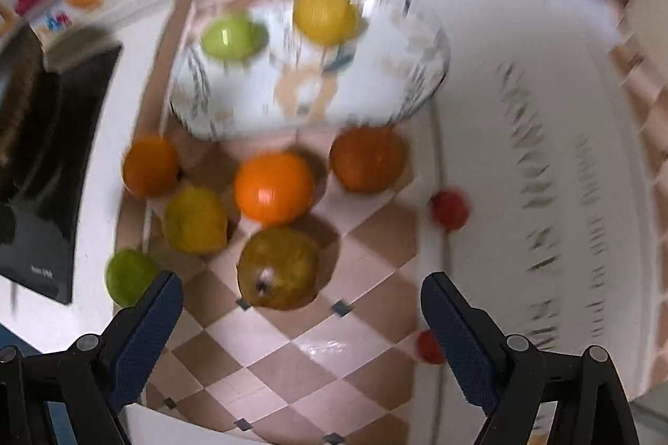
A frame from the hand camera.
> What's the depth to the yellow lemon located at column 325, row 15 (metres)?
0.253 metres
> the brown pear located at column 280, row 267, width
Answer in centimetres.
5.9 centimetres
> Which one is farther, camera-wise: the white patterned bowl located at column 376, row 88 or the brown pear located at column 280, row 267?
the white patterned bowl
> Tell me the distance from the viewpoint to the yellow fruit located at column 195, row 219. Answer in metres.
0.248 metres
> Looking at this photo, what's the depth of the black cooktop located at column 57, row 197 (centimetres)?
37.5 centimetres
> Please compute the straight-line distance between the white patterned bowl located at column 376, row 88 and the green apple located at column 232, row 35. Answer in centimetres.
14.9 centimetres
